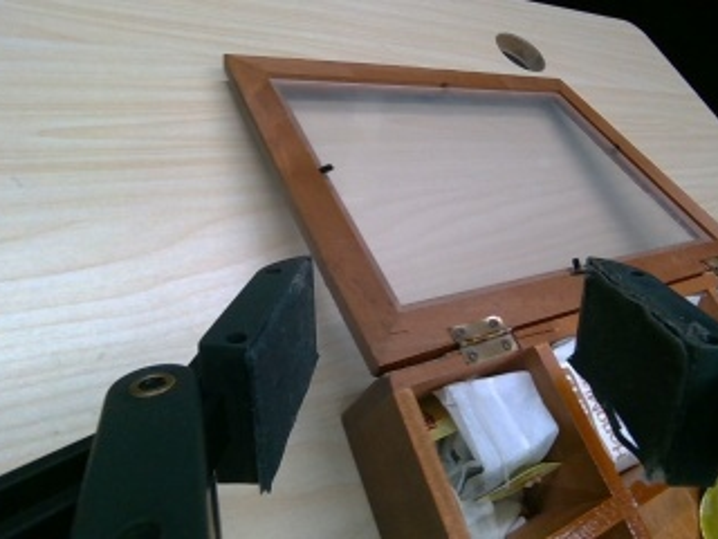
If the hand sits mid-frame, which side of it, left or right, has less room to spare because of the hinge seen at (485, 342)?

right

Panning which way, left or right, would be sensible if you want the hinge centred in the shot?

right

